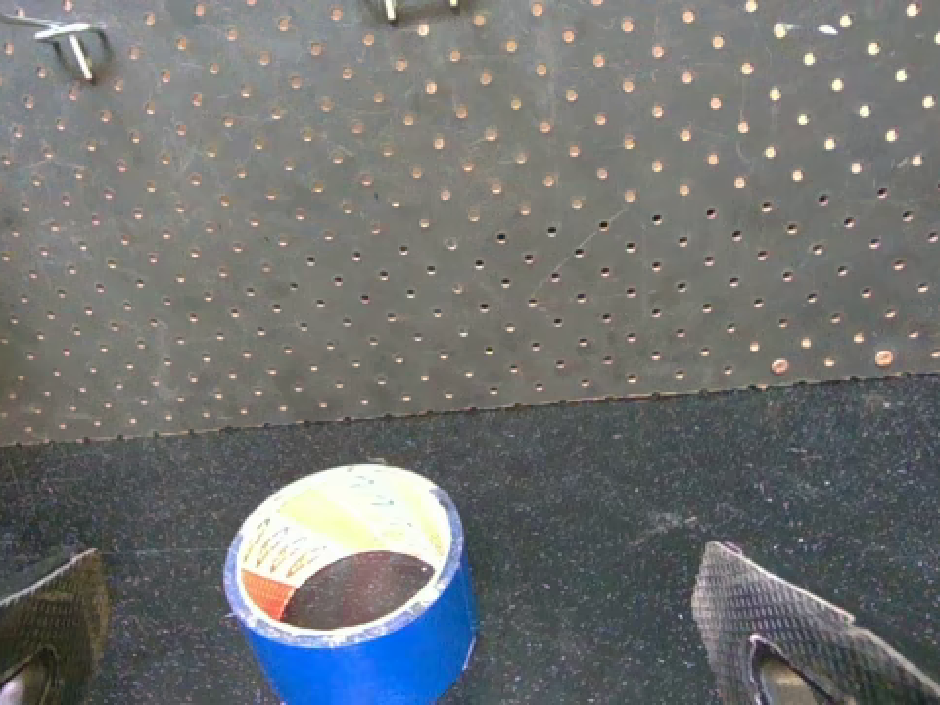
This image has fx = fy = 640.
Question: To aim at the blue tape roll at x=394, y=658, where should the TCP go, across and up or down? Give it in centimeters. Count left and down as positive.
Answer: (0.4, 11.8)

Question: gripper has to go right for the pegboard at x=519, y=202? (Y/N)
Answer: Y

Question: tcp to the blue tape roll at x=394, y=658 along the approach axis, how far
Give it in centimeters.
Answer: 6.9

Question: 40 cm forward along the gripper axis — would that still leave it short of the pegboard at x=519, y=202? (Y/N)
Answer: N

